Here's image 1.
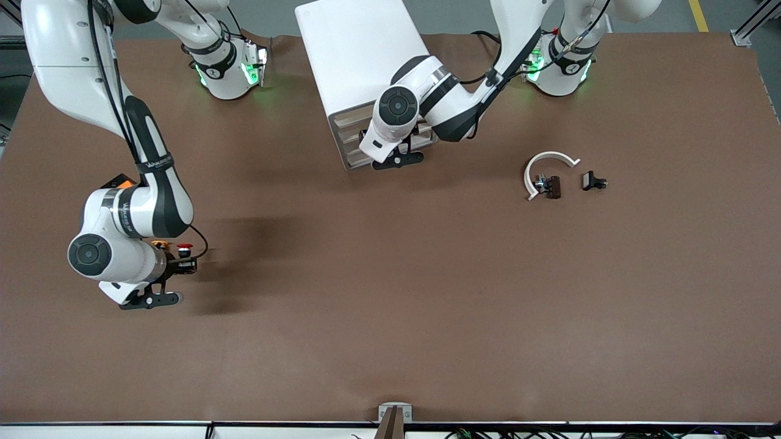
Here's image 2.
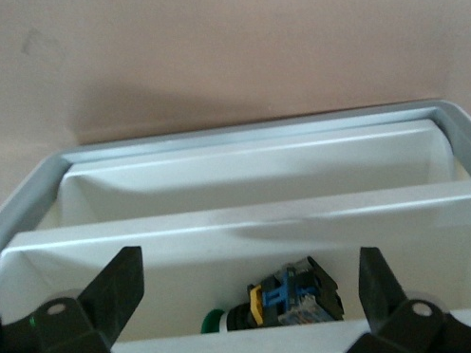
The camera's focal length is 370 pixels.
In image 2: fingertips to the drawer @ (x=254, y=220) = 0.025 m
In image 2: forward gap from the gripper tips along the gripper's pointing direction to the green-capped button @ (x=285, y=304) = 0.026 m
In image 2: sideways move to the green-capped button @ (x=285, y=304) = Right: 0.016 m
